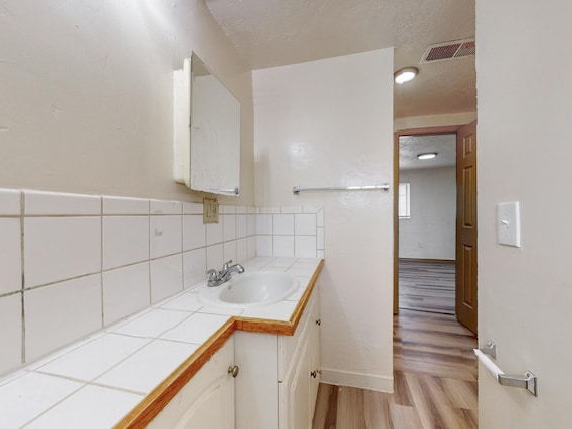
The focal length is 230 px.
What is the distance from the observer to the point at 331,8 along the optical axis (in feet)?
3.87

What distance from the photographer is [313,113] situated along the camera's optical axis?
5.32ft

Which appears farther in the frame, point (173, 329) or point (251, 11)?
point (251, 11)

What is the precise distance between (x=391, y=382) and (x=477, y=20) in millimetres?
1868

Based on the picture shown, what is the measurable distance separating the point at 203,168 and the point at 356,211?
1023mm

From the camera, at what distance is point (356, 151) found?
154 centimetres

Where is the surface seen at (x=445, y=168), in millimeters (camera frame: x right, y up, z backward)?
(3550, 1027, -4915)

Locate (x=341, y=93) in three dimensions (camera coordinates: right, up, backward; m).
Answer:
(0.39, 0.84, -1.56)

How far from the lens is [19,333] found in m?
0.48

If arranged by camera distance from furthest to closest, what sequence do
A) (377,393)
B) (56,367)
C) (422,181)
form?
(422,181)
(377,393)
(56,367)

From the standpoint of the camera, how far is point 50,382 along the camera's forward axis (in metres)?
0.44

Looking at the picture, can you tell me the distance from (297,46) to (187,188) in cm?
119

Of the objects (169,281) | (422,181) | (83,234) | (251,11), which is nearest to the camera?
(83,234)

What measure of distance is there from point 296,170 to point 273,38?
32.2 inches

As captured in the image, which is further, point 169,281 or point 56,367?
point 169,281

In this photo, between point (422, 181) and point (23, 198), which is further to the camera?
point (422, 181)

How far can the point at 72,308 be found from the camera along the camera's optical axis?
57cm

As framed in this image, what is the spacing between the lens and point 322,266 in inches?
61.2

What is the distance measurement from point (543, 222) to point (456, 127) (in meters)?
2.47

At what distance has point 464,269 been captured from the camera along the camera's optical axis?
2302mm

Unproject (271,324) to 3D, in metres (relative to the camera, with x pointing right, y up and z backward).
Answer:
(-0.04, -0.32, -0.66)

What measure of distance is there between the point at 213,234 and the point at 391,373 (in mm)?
1459

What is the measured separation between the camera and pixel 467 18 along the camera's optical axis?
1.21m
